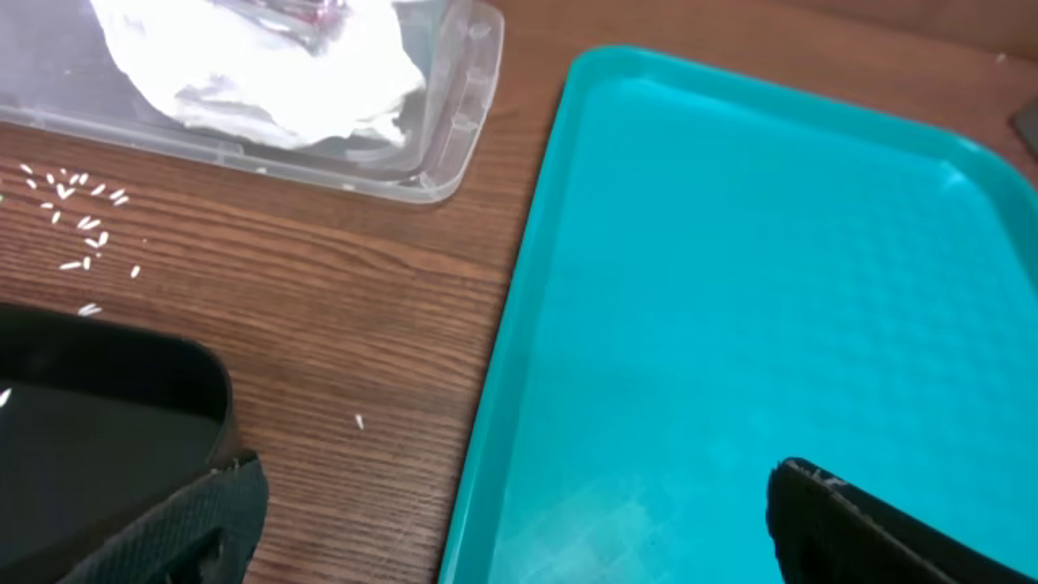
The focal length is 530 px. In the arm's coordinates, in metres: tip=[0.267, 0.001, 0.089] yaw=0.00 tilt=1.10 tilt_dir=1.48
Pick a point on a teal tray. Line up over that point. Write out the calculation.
Teal tray: at (772, 307)
Going straight down, the gripper lands at: (469, 564)
Gap right in the image ≈ 0.143 m
Gap up in the image ≈ 0.121 m
Image right, in the arm's axes = (cos(yaw), sin(yaw)) = (cos(0.00), sin(0.00)) = (1.000, 0.000)
Image up, in the arm's axes = (-sin(yaw), cos(yaw)) = (0.000, 1.000)
Move = gap right * image right + gap up * image up = 0.143 * (1.000, 0.000) + 0.121 * (0.000, 1.000) = (0.143, 0.121) m
Target = tip + move = (0.267, 0.001) + (0.143, 0.121) = (0.410, 0.122) m
Length of the move = sqrt(0.143^2 + 0.121^2) = 0.187 m
Lined up already (within 0.02 m)? 0.187 >= 0.02, so no
